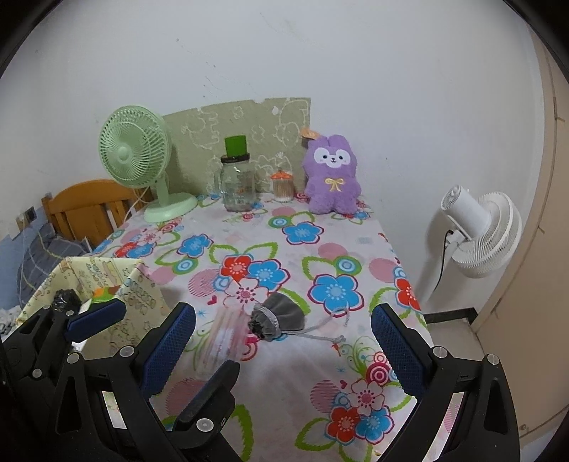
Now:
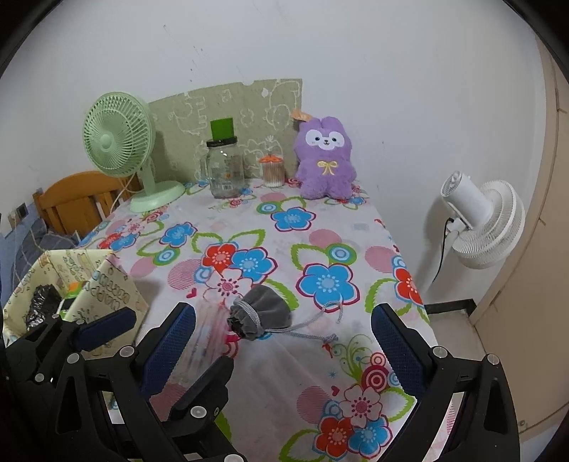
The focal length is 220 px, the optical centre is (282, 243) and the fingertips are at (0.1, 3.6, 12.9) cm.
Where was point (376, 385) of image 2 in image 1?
[379, 379]
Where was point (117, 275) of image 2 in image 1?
[146, 283]
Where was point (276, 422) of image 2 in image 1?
[292, 412]
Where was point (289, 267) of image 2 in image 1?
[301, 277]
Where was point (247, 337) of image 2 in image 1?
[266, 338]
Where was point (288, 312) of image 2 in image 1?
[303, 316]
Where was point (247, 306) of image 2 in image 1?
[267, 311]
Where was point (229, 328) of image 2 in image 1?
[250, 331]
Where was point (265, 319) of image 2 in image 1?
[282, 322]
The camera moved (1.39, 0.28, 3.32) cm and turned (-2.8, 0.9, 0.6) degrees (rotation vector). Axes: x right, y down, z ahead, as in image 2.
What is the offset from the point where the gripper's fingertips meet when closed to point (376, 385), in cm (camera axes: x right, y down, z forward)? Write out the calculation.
Match in image 1: (379, 379)
Lens distortion: large, but it mostly cancels out here
Corrected for the turn = (379, 379) rotated by (2.8, -0.9, -0.6) degrees = (374, 363)
Parallax in y = 363 - 385 = -22 px
Pixels from centre = 363 - 243 = 120 px
Depth = (focal length * move down - pixels from centre * move ahead) / parallax = (220 * 0.28 - 120 * 3.32) / (-22) = (61.6 - 398.4) / (-22) = -336.8 / (-22) = 15.3 cm
Right of the camera ≈ 8.4 cm
Down from the camera ≈ 12.7 cm
Offset = (right, down, depth) - fingertips = (8.4, 12.7, 15.3) - (0.1, 3.6, 12.9) = (8.3, 9.1, 2.4) cm
Would the fingertips close on that exact spot? no
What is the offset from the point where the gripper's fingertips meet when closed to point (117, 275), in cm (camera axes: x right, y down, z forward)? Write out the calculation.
Match in image 1: (146, 283)
Lens distortion: too large to triangulate
Depth ≈ 18.5 cm
Right of the camera ≈ -17.7 cm
Down from the camera ≈ 3.5 cm
Offset = (right, down, depth) - fingertips = (-17.7, 3.5, 18.5) - (0.1, 3.6, 12.9) = (-17.8, -0.1, 5.6) cm
Would the fingertips close on that exact spot? no
